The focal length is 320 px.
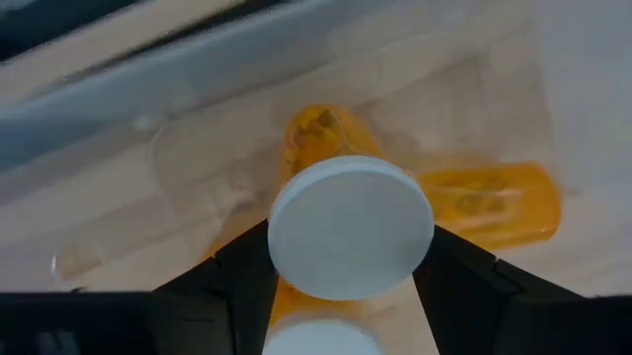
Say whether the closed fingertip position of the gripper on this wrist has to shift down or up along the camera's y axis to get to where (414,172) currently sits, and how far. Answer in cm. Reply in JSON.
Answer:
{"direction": "up", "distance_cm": 2.3}

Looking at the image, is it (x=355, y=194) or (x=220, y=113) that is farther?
(x=220, y=113)

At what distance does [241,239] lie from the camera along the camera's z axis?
8.7 cm

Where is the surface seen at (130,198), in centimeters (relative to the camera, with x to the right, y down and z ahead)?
(-9.4, 0.9, 15.9)

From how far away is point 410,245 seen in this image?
3.27 inches

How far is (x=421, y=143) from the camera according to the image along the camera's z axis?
6.27 inches

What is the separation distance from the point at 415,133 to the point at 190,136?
110 mm

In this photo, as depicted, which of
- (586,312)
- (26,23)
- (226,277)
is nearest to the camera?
(586,312)

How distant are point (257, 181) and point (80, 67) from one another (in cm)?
9.5

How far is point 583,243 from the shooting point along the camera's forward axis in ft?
0.574

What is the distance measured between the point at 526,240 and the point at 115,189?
0.201 meters

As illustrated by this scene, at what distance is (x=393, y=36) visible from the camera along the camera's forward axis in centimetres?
14.8

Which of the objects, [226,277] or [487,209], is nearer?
[226,277]

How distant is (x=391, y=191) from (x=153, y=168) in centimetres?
12.7

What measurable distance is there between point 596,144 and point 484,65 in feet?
0.244

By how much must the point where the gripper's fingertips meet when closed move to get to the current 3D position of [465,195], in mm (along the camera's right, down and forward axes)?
(57, -12, 36)

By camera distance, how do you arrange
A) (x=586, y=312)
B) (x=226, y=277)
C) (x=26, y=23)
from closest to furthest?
(x=586, y=312), (x=226, y=277), (x=26, y=23)

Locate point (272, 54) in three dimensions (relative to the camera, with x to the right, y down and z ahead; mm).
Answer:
(-21, -58, 148)

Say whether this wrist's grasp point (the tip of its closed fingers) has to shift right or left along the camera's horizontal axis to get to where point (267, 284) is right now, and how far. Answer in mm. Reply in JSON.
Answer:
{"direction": "left", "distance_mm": 24}

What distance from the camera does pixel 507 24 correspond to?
149mm

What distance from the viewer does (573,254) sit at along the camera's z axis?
176 mm

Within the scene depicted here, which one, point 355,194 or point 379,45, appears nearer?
point 355,194

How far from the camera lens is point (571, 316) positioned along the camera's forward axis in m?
0.045

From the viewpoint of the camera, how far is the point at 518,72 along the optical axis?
154 mm

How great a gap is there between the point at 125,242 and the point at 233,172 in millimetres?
68

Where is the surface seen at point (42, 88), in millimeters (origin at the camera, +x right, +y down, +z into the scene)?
(-126, -42, 145)

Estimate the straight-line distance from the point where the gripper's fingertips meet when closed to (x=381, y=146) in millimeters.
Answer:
65
